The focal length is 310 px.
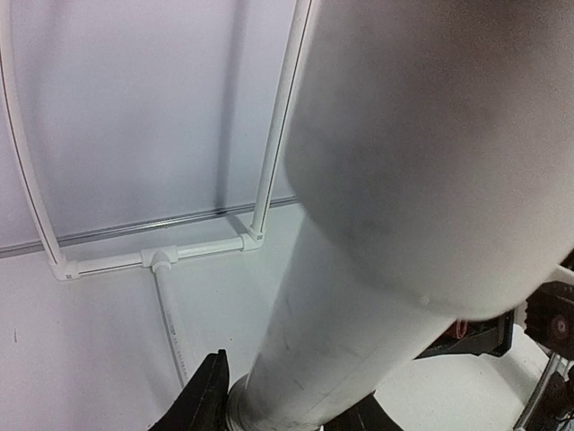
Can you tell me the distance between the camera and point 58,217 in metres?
0.495

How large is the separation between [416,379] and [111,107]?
689mm

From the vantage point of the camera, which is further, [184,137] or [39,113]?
[184,137]

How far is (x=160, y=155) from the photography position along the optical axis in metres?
0.539

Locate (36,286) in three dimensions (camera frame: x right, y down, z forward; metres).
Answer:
(-0.429, 0.136, 0.410)

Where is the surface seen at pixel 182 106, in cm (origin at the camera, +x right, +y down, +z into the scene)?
(-17.3, -18.5, 50.7)

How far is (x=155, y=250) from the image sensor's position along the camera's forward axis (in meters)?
0.530

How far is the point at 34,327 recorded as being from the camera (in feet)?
1.159

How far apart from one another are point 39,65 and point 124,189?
285 millimetres

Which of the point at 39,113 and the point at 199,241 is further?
the point at 199,241

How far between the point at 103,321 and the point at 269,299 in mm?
283

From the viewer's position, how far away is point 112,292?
0.452 metres

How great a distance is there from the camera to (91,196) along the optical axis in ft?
1.676

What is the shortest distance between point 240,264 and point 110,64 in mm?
424

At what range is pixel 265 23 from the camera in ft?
1.582

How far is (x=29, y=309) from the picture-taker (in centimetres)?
37.3

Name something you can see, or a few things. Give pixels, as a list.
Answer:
- pipe (359, 297)
